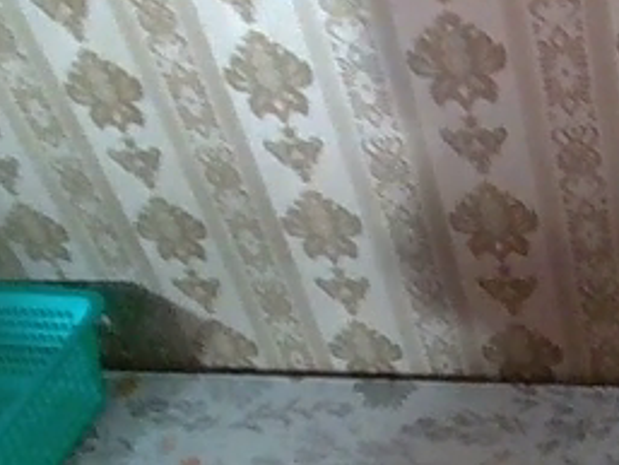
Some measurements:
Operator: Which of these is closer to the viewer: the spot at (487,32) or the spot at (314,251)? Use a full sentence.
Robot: Between the spot at (487,32) and the spot at (314,251), the lens is nearest to the spot at (487,32).
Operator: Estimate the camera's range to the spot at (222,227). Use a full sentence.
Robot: The spot at (222,227) has a depth from the camera of 79.7 centimeters.
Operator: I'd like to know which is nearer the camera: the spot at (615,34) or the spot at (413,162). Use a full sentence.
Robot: Checking the spot at (615,34) against the spot at (413,162), the one with less depth is the spot at (615,34).
